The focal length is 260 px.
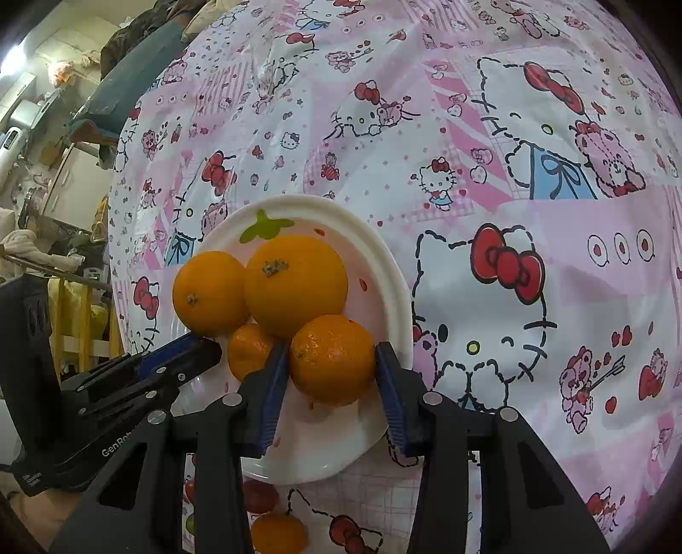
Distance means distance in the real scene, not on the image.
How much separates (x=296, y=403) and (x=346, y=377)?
8.2 cm

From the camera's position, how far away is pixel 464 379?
4.48 inches

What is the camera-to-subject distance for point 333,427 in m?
0.14

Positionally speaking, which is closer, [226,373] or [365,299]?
[365,299]

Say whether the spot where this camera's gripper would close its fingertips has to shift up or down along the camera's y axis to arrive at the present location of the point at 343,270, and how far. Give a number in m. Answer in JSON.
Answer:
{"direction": "up", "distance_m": 0.044}

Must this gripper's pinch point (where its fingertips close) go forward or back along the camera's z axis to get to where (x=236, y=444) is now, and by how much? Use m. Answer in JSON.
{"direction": "back", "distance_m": 0.068}

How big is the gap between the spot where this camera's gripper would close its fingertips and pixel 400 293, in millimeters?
47

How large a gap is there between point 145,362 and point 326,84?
0.28 m

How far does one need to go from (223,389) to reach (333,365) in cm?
13.5

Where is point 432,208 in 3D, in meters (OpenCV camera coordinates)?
(0.060, -0.045, 0.143)

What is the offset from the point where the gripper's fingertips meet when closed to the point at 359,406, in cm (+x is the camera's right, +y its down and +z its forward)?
(1.5, 3.2, 0.5)

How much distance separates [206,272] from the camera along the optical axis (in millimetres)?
164

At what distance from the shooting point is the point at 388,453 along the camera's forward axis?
126mm

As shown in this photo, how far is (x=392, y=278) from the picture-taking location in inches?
5.33

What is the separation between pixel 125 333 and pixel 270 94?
0.42 metres

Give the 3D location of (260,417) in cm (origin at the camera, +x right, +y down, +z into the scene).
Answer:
(-2.1, 4.1, 7.1)

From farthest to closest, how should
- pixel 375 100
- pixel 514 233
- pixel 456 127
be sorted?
pixel 375 100, pixel 456 127, pixel 514 233

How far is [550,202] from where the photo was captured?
0.337 ft

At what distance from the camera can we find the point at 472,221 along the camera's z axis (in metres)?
0.13

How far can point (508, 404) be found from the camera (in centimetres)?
10.3

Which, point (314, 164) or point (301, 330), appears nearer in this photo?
point (301, 330)

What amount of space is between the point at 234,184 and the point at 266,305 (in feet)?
0.47

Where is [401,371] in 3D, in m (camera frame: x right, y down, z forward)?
(0.027, 0.033, 0.093)

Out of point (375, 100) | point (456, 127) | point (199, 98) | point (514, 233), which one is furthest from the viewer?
point (199, 98)

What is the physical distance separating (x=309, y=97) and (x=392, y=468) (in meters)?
0.29

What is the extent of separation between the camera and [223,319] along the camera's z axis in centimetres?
16.7

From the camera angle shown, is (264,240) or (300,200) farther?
(264,240)
